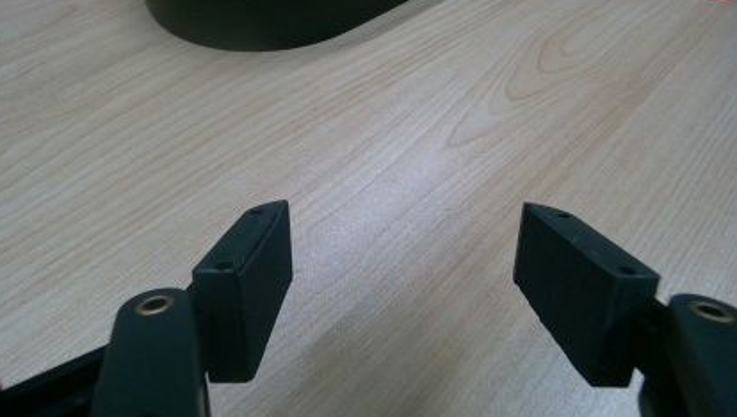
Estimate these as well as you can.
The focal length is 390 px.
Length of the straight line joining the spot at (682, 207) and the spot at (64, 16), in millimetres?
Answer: 324 mm.
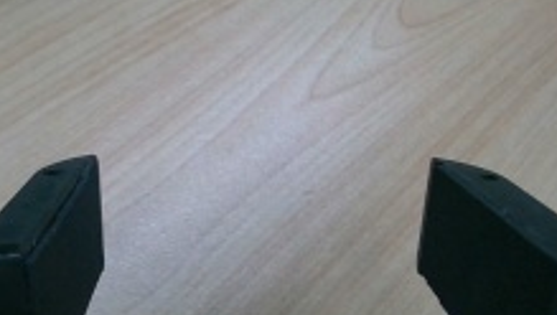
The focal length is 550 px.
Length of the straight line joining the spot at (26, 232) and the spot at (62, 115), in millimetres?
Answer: 94 mm.
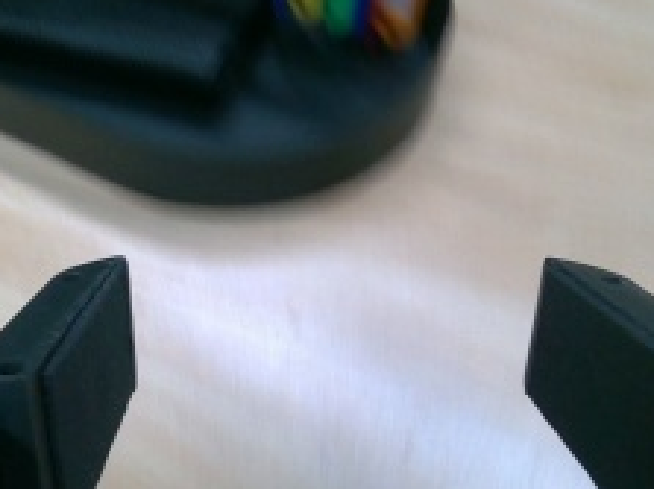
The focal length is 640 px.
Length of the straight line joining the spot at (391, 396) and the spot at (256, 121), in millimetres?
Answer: 112 mm.
